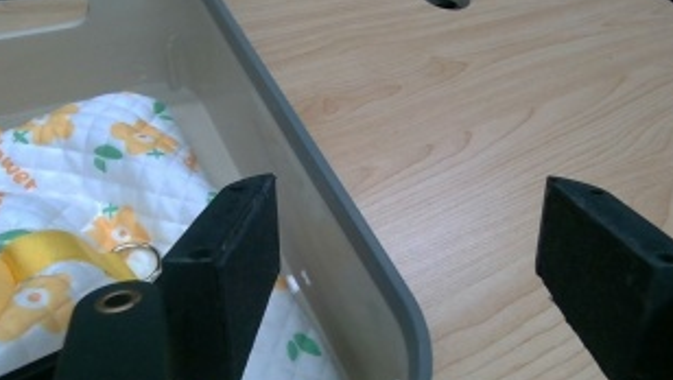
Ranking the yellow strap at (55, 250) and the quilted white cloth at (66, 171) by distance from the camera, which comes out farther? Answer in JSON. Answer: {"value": "quilted white cloth"}
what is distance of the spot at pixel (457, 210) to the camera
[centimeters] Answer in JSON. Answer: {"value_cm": 28.5}
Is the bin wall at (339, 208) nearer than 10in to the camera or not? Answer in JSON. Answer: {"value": true}
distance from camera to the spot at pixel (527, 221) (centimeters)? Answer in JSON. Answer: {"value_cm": 28.6}
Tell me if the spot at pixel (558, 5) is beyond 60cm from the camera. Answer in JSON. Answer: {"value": false}
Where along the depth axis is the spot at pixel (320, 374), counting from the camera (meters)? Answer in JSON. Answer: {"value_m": 0.189}
